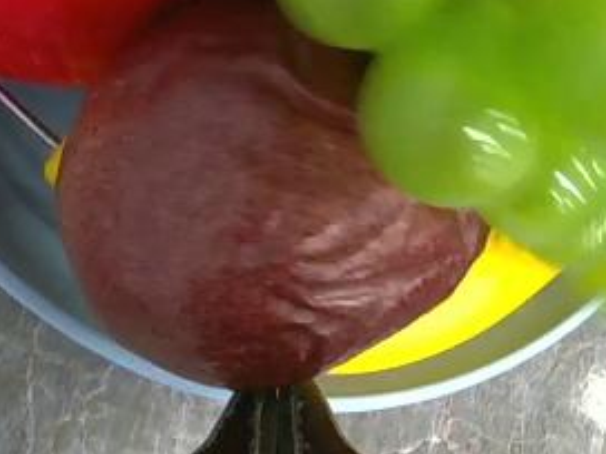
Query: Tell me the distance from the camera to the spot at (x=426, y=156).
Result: 94 millimeters.
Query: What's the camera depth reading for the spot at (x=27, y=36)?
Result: 125 millimeters.
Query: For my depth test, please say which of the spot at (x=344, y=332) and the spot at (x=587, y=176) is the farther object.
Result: The spot at (x=344, y=332).
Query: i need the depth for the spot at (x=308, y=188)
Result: 108 millimeters.
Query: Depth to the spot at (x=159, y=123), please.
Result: 114 millimeters.
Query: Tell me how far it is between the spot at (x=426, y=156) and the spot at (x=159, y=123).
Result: 38 millimeters.
